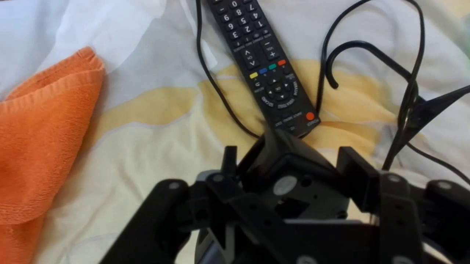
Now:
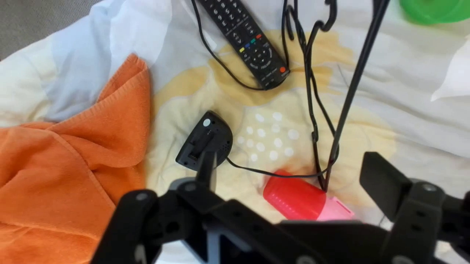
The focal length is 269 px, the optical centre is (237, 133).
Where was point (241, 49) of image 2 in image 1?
[253, 74]
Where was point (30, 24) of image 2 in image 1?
hidden
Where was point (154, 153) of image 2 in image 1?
[69, 210]
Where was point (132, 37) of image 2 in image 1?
[95, 25]
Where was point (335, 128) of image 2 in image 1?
hidden
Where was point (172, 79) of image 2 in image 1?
[137, 96]
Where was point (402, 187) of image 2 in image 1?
on the gripper
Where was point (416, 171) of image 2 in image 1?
out of view
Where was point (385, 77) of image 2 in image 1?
[456, 160]
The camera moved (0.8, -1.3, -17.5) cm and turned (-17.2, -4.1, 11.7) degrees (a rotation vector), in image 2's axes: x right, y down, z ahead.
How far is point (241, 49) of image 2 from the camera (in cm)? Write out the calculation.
Same point in image 1: (253, 74)
Lens distortion: small
Corrected for the turn = (253, 74) rotated by (17.2, 4.1, -11.7) degrees = (253, -24)
Shift in y = -24 - 49 = -73 px
Pixels from centre = -24 - 133 = -157 px
Depth = (focal length × move down - pixels from centre × move ahead) / shift = (269 × (-1.3) - (-157) × (-17.5)) / (-73) = (-349.7 - 2747.5) / (-73) = -3097.2 / (-73) = 42.4 cm
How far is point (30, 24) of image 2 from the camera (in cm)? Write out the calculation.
Same point in image 1: hidden, so can't triangulate
Depth by eye ≈ 108.7 cm
